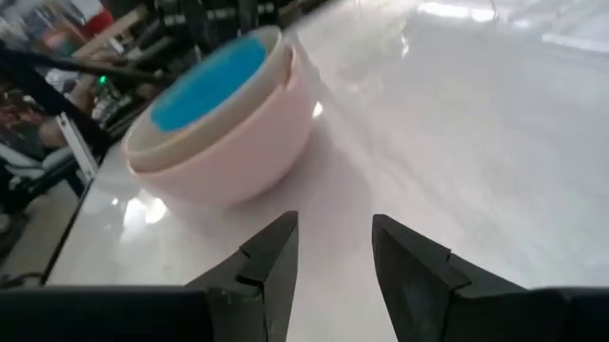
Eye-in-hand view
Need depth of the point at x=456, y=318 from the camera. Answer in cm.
Estimated at 5 centimeters.
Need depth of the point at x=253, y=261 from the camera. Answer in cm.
Estimated at 7 centimeters.
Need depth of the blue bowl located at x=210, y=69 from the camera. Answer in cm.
Estimated at 34 centimeters.
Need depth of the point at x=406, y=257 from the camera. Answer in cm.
Estimated at 7 centimeters.
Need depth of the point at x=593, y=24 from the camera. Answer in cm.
Estimated at 23 centimeters.
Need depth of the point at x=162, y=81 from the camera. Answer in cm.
Estimated at 66 centimeters.
